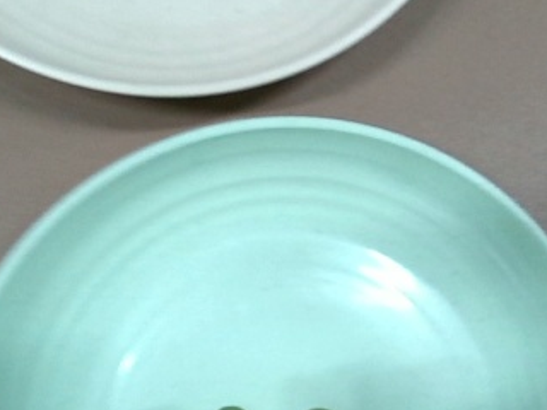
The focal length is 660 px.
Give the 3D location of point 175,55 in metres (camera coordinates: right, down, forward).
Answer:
(-0.030, -0.045, 0.211)

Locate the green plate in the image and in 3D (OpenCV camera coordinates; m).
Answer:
(105, 318), at (-0.051, 0.034, 0.200)

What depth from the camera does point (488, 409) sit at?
0.205 m

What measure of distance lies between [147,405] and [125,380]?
0.010m

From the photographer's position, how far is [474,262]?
204mm

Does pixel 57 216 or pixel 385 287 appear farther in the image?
pixel 385 287

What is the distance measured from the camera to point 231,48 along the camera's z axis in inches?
8.40

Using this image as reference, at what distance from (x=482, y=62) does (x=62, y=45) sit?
135mm

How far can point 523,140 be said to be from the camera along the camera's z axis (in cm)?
22.6

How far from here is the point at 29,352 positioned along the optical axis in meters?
0.191

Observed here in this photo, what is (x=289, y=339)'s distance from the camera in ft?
0.677

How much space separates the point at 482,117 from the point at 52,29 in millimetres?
139

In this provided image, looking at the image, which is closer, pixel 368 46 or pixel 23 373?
pixel 23 373

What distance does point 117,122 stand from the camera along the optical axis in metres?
0.218

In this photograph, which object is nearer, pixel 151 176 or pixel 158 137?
pixel 151 176

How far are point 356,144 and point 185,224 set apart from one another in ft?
0.185

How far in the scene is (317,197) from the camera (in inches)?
8.11

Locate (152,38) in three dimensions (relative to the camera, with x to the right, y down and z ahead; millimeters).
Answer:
(-37, -51, 214)
